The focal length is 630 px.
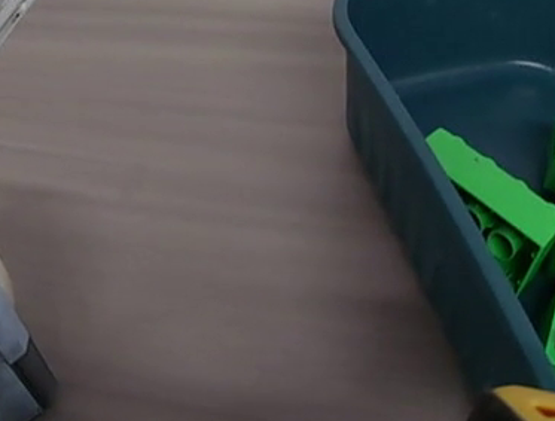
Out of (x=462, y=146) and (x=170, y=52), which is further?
(x=170, y=52)

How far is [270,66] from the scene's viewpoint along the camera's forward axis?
31.8 centimetres

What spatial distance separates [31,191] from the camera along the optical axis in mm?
255

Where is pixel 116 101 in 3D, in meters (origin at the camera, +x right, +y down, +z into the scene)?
(-0.077, -0.052, 0.295)

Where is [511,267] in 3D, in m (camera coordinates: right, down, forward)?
(0.087, 0.022, 0.219)

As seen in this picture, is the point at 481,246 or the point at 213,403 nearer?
the point at 481,246

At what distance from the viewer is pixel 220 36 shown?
335mm

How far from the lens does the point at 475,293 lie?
171 millimetres

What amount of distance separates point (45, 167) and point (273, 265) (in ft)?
0.36

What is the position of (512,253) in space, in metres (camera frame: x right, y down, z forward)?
(0.085, 0.017, 0.214)

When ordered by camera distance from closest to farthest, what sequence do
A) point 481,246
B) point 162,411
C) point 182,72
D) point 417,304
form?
point 481,246 → point 162,411 → point 417,304 → point 182,72

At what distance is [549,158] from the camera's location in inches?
10.82

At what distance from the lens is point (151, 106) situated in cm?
29.5

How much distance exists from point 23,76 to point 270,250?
6.61 inches

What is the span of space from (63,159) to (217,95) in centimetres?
8.2

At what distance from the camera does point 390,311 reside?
227mm

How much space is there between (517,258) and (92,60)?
233 millimetres

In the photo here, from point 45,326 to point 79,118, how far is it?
11.4 cm

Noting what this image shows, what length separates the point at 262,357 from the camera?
21.2 centimetres

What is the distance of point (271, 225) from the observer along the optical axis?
251mm

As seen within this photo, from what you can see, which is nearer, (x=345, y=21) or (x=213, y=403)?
(x=213, y=403)

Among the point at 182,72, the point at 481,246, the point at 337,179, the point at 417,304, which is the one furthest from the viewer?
the point at 182,72

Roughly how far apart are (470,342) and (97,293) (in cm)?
13.3
